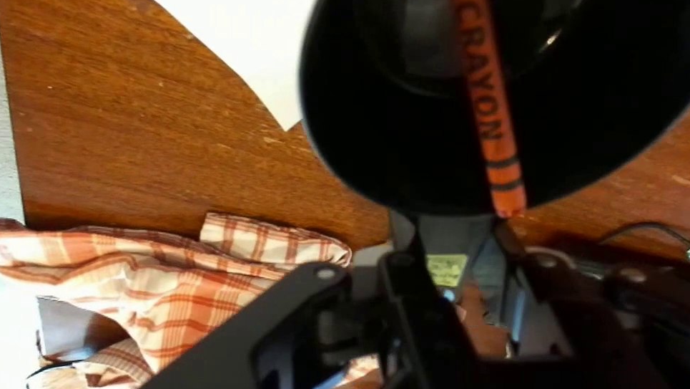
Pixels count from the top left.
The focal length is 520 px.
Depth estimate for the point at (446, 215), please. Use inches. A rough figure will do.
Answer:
around 6 inches
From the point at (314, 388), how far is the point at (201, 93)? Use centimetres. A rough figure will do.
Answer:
around 26 centimetres
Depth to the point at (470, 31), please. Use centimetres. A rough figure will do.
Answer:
around 11 centimetres
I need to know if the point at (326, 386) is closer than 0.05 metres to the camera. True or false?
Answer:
false
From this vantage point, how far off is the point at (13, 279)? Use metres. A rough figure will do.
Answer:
around 0.46 metres
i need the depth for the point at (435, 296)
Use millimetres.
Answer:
around 107 millimetres
